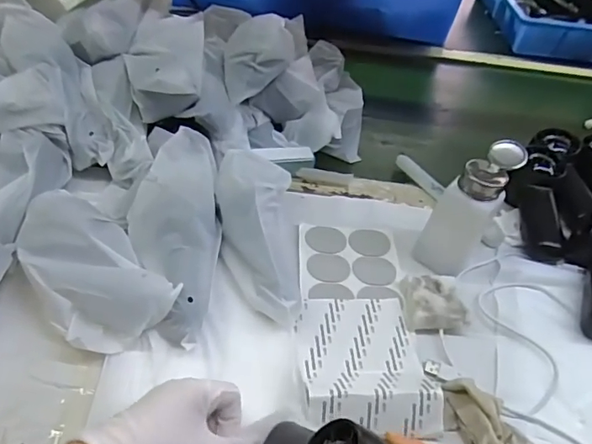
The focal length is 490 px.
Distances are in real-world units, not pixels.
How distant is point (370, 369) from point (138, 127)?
0.38 meters

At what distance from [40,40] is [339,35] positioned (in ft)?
2.01

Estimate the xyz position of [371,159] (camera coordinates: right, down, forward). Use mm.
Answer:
(108, -91, 721)

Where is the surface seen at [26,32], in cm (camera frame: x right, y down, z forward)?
(-32.9, -23.2, 57.4)

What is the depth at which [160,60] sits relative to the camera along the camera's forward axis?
1.830ft

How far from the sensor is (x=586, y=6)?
1120 millimetres

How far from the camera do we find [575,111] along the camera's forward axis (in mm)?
1229

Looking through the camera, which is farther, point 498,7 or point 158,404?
point 498,7

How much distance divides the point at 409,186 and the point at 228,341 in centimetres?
33.7

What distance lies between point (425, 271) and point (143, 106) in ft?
1.22

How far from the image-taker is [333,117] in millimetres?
666

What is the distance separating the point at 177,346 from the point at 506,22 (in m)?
1.08

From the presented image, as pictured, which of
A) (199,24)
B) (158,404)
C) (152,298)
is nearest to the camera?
(158,404)

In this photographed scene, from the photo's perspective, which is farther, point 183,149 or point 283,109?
point 283,109

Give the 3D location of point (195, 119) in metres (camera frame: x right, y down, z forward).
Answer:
(-0.122, -0.124, 0.586)

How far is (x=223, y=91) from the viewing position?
0.62 m

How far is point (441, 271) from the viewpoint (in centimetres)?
54.1

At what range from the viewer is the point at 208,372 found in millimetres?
432

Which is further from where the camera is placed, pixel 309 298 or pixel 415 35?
pixel 415 35

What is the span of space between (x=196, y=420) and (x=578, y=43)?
1.13 meters

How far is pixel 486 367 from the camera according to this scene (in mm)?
475

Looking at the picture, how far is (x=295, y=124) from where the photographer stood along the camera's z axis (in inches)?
26.36

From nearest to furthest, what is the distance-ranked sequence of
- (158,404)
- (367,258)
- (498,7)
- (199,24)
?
(158,404), (367,258), (199,24), (498,7)
